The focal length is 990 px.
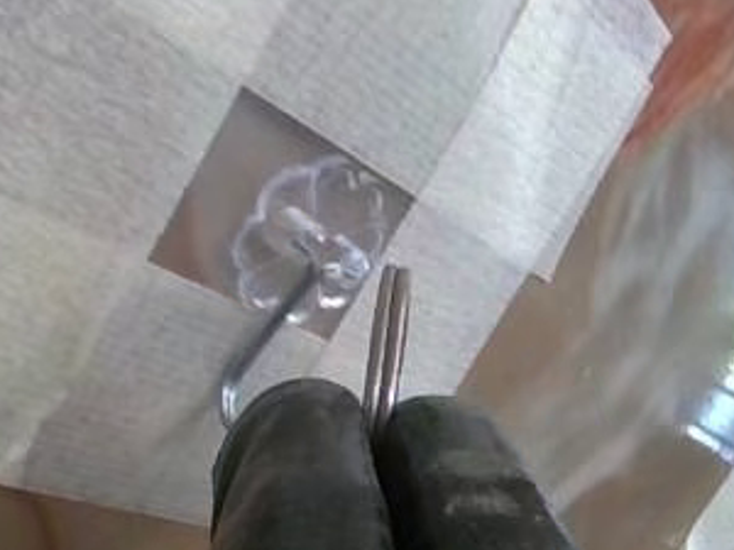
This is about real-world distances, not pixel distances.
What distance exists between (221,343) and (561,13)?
0.06 m

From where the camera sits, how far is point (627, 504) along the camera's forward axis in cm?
21.9

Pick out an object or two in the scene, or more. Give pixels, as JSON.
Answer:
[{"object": "thin metal key ring", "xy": [390, 326]}, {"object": "small clear hook", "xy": [297, 277]}]

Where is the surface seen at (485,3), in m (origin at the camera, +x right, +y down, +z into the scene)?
(0.014, -0.034, 0.130)

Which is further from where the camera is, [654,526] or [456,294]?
[654,526]

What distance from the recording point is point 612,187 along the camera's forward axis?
0.536 feet

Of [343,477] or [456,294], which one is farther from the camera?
[456,294]

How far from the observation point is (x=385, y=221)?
0.14m

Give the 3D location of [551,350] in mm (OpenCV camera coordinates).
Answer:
(32, 14, 175)

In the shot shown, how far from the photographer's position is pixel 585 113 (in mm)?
152

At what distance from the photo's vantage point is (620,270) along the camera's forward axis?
17.6 centimetres

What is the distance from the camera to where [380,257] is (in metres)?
0.14

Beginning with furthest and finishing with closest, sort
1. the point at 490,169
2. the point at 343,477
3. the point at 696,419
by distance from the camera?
the point at 696,419
the point at 490,169
the point at 343,477

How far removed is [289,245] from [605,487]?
0.11 m

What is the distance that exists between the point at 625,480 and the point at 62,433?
134 mm

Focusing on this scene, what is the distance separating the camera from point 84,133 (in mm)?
106

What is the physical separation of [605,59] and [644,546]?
13.0 centimetres

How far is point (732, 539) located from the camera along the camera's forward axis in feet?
0.85
